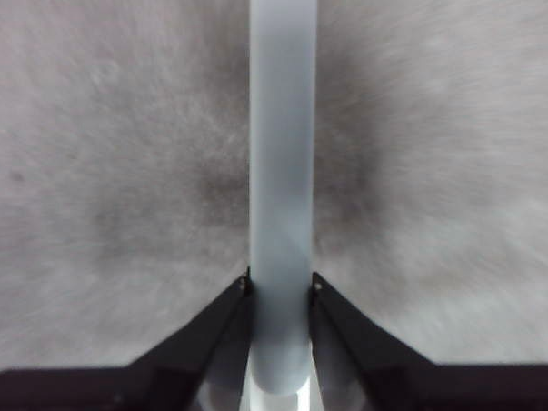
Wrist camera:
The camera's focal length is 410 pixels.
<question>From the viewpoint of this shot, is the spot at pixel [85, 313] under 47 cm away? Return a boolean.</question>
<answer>True</answer>
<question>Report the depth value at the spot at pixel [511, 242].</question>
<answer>Looks like 19.2 cm.</answer>
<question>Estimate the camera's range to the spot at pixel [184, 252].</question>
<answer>Looks like 19.8 cm.</answer>
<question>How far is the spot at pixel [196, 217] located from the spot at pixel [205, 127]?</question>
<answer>4.6 cm</answer>
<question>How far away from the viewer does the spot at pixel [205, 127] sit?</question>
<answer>It's roughly 20.7 cm from the lens.</answer>
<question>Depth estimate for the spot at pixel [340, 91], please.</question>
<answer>It's roughly 20.8 cm from the lens.</answer>
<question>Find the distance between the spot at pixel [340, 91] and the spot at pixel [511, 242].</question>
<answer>roughly 10.9 cm</answer>
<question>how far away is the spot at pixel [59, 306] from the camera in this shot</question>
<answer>19.6 cm, roughly.</answer>
